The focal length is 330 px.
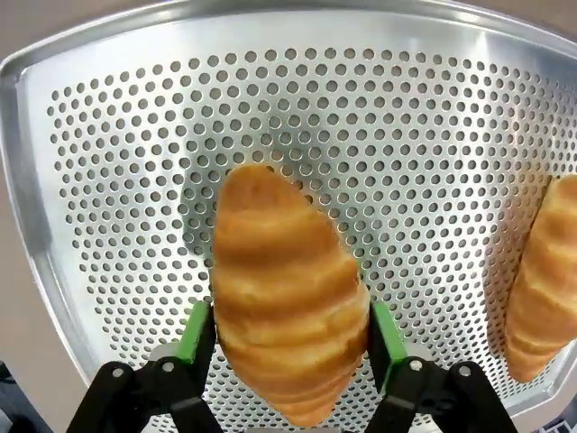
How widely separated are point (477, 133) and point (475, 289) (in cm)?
8.9

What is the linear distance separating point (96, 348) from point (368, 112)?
205 millimetres

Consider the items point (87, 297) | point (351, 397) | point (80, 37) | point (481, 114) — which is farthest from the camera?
point (351, 397)

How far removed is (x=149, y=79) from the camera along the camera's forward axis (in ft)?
0.397

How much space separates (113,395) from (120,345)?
0.112 metres

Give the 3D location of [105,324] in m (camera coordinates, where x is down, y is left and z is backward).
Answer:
(0.060, 0.108, -0.165)

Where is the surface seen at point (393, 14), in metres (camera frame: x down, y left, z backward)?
(-0.088, -0.044, -0.114)

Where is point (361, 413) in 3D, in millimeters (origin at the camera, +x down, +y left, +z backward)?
(134, -51, -199)

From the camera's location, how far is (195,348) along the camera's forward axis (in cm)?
10.5

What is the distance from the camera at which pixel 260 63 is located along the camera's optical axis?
122 millimetres

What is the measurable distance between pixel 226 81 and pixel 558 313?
20.1 centimetres

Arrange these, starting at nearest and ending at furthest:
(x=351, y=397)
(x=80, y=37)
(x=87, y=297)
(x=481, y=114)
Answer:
(x=80, y=37) < (x=481, y=114) < (x=87, y=297) < (x=351, y=397)

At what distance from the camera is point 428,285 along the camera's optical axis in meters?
0.162

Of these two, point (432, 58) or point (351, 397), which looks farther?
point (351, 397)

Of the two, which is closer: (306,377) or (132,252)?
(306,377)

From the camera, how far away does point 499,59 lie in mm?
121

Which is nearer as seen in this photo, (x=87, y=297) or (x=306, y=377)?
(x=306, y=377)

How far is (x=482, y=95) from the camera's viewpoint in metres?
0.128

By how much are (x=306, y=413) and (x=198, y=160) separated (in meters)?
0.130

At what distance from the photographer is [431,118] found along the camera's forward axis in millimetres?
132

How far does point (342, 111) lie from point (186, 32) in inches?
2.91

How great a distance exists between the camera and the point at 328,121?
13.2 centimetres

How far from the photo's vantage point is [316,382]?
12.2 cm
